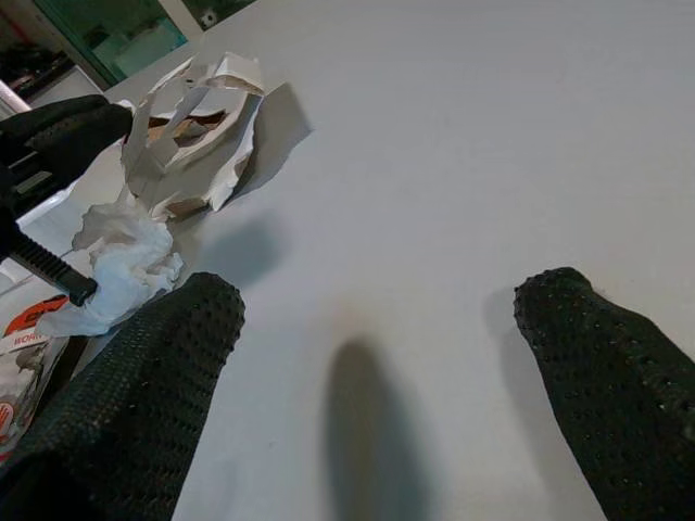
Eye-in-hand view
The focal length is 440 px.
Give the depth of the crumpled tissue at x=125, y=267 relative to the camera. About 0.204 m
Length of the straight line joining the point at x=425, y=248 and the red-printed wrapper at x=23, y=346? About 0.213 m
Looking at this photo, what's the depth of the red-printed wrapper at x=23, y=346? About 0.224 m
